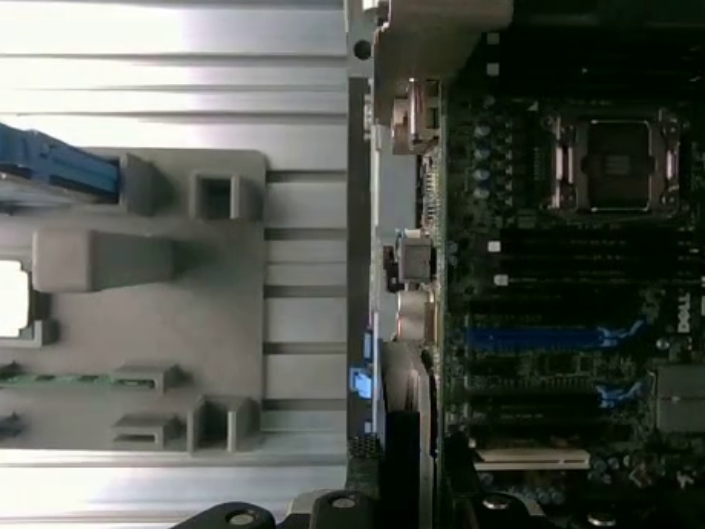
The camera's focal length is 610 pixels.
What's the distance from my viewpoint to the gpu near [406, 488]?
A. 0.132 meters B. 0.289 meters
=> A. 0.132 meters
What's the distance from my viewpoint to the spot at pixel [550, 367]?
A. 0.184 meters B. 0.402 meters C. 0.878 meters D. 0.084 meters
=> B. 0.402 meters
What's the distance from my viewpoint to the spot at pixel [295, 388]?
A. 0.254 meters B. 0.152 meters C. 0.710 meters D. 0.425 meters
=> D. 0.425 meters
